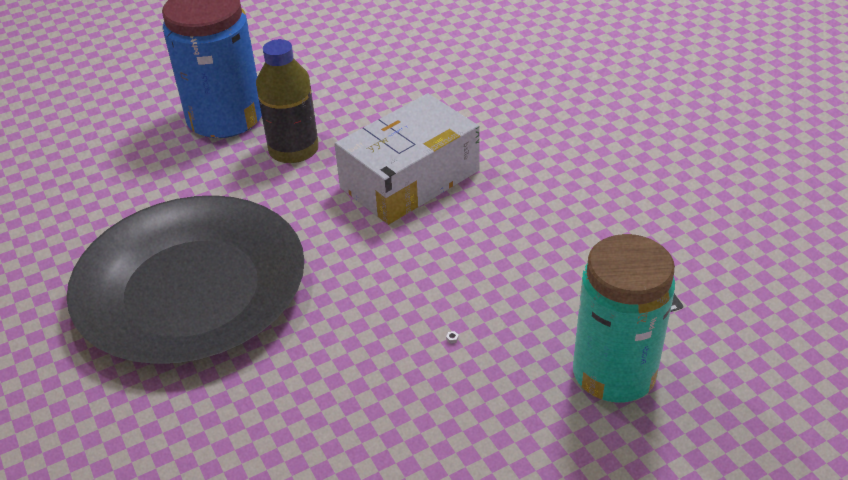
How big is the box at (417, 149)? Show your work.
Actual span ≈ 14.7 cm
Edge pixels: (347, 192), (469, 119)
Span in the image = √((469 − 347)² + (192 − 119)²) = 142 px
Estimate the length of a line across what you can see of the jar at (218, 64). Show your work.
Actual span ≈ 8.5 cm
Edge pixels: (174, 73), (253, 58)
Span in the image = √((253 − 174)² + (73 − 58)²) = 80 px
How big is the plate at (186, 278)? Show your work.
Actual span ≈ 21.7 cm
Edge pixels: (68, 308), (302, 250)
Span in the image = √((302 − 68)² + (308 − 250)²) = 241 px
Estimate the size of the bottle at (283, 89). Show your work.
Actual span ≈ 13.4 cm
Edge pixels: (276, 39), (295, 162)
Span in the image = √((295 − 276)² + (162 − 39)²) = 124 px
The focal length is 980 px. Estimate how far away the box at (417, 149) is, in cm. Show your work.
Distance = focal length × actual span ÷ span in the image = 980 × 14.7 ÷ 142 = 101.5 cm
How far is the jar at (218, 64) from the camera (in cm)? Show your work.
Distance = focal length × actual span ÷ span in the image = 980 × 8.5 ÷ 80 = 104.1 cm
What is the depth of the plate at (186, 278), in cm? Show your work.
Distance = focal length × actual span ÷ span in the image = 980 × 21.7 ÷ 241 = 88.2 cm
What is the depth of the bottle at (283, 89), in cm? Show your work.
Distance = focal length × actual span ÷ span in the image = 980 × 13.4 ÷ 124 = 105.9 cm
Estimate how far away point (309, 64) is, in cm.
120.0
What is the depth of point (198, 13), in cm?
101.1
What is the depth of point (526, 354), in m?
0.853
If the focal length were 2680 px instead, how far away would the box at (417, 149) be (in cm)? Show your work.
Distance = focal length × actual span ÷ span in the image = 2680 × 14.7 ÷ 142 = 277.4 cm
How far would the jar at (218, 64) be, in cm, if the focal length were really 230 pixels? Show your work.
Distance = focal length × actual span ÷ span in the image = 230 × 8.5 ÷ 80 = 24.4 cm
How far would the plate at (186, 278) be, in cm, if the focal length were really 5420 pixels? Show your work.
Distance = focal length × actual span ÷ span in the image = 5420 × 21.7 ÷ 241 = 488.0 cm
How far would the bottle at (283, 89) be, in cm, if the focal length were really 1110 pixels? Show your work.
Distance = focal length × actual span ÷ span in the image = 1110 × 13.4 ÷ 124 = 120.0 cm
